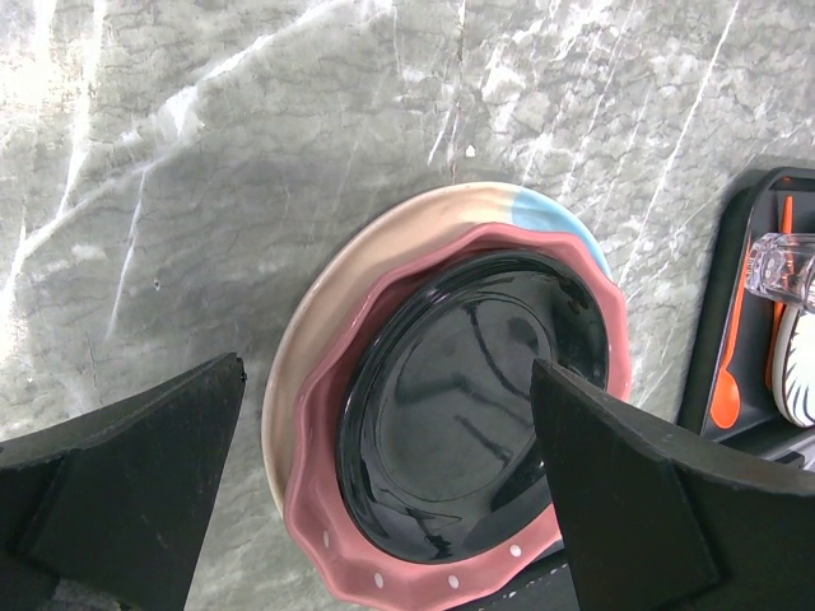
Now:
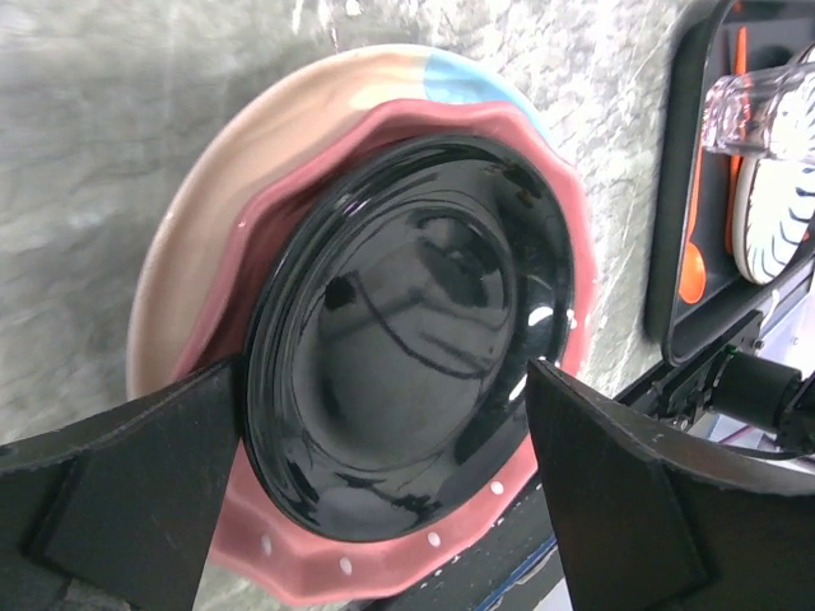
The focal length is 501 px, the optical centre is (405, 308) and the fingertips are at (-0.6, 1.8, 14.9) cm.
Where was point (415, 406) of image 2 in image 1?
[459, 457]
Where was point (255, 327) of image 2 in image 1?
[366, 362]
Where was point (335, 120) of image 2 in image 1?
[444, 227]
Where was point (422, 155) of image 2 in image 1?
[502, 263]
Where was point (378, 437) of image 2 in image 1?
[426, 474]
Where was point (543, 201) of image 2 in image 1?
[588, 311]
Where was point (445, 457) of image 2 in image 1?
[474, 508]
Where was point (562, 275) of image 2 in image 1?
[597, 369]
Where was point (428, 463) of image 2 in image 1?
[460, 509]
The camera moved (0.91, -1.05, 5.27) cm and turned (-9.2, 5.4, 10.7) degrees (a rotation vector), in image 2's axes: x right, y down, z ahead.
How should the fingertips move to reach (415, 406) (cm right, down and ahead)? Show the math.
In image 1: (459, 457)
Lens distortion: small
Without the rotation = (459, 457) rotated by (9.2, -5.4, -10.7) degrees = (429, 365)
Shift in y = 365 - 406 = -41 px
Pixels from centre = 365 - 308 = 57 px
Depth = (focal length · move down - pixels from centre · move ahead) / shift = (501 · (-1.05) - 57 · 5.27) / (-41) = (-526.05 - 300.39) / (-41) = -826.44 / (-41) = 20.2 cm
Right of the camera = (x - centre x) · depth / focal length = (415 - 405) · 20.2 / 501 = 0.4 cm
Down from the camera = (y - centre y) · depth / focal length = (406 - 308) · 20.2 / 501 = 4.0 cm
From the fingertips = (right, down, depth) - fingertips = (0.4, 4.0, 20.2) - (-0.6, 1.8, 14.9) = (1.0, 2.2, 5.3) cm
Between the fingers? no
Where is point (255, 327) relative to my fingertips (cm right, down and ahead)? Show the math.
In image 1: (366, 362)
Lens distortion: small
Without the rotation = (366, 362) rotated by (9.2, -5.4, -10.7) degrees = (322, 293)
Shift in x = 322 - 255 = 67 px
Pixels from centre = 322 - 405 = -83 px
Depth = (focal length · move right - pixels from centre · move ahead) / shift = (501 · 0.91 - (-83) · 5.27) / 67 = (455.91 - (-437.41)) / 67 = 893.32 / 67 = 13.3 cm
Right of the camera = (x - centre x) · depth / focal length = (255 - 405) · 13.3 / 501 = -4.0 cm
Down from the camera = (y - centre y) · depth / focal length = (327 - 308) · 13.3 / 501 = 0.5 cm
From the fingertips = (right, down, depth) - fingertips = (-4.0, 0.5, 13.3) - (-0.6, 1.8, 14.9) = (-3.4, -1.3, -1.6) cm
Between the fingers? no
